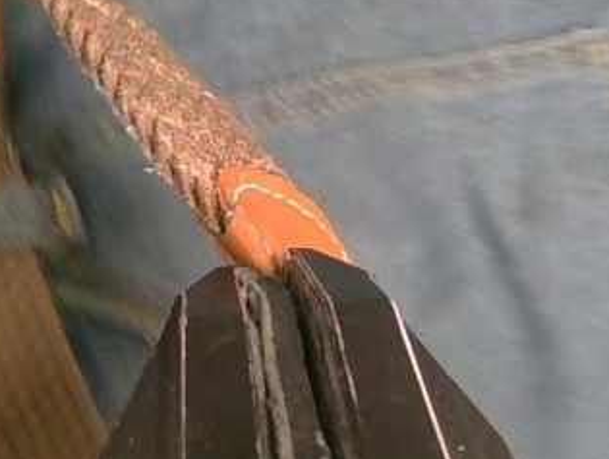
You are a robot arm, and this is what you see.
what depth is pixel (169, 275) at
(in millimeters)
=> 169
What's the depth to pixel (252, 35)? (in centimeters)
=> 20.0
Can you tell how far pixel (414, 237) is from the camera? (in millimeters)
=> 200
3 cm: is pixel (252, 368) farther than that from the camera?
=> Yes.
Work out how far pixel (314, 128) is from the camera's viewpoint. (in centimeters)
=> 19.9
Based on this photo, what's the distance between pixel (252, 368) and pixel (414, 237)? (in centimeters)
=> 13.5
